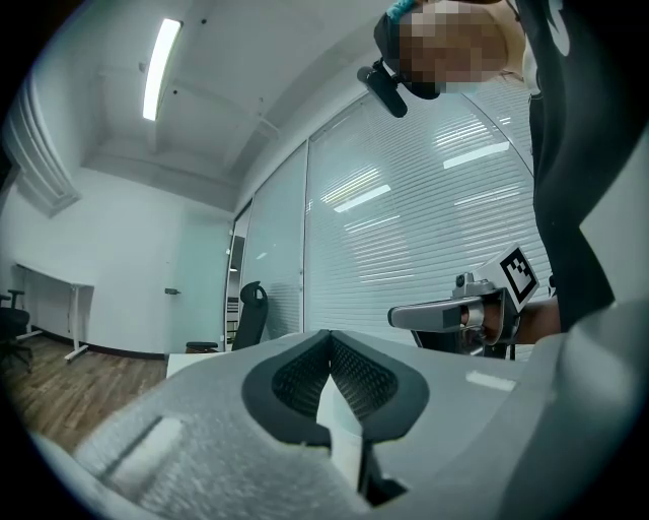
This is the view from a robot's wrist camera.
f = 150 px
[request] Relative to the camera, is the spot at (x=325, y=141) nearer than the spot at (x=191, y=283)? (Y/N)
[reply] Y
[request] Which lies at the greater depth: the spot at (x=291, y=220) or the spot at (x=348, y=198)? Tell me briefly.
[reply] The spot at (x=291, y=220) lies farther out.
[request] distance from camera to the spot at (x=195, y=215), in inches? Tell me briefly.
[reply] 79.9 in from the camera.
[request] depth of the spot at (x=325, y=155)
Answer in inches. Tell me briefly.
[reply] Close to 39.7 in.
